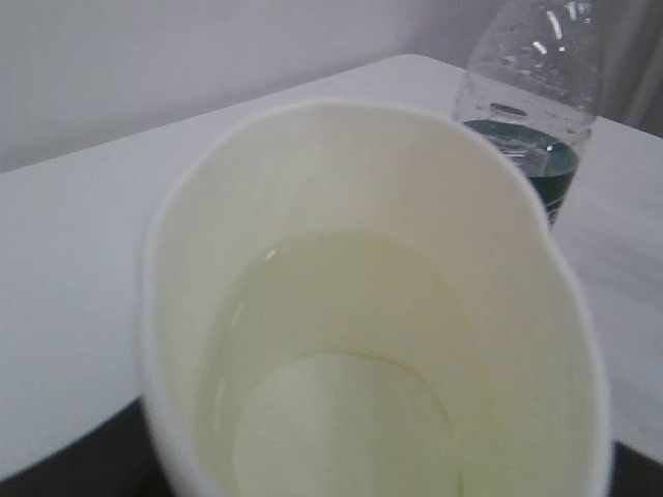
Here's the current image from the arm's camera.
[INFO] farther of the point at (576, 180) and the point at (633, 376): point at (576, 180)
[INFO] distance the point at (633, 376) to the point at (44, 392) (centimetres): 25.2
[INFO] 3D distance between the point at (653, 215) and the point at (604, 272) (centimetres): 8.7
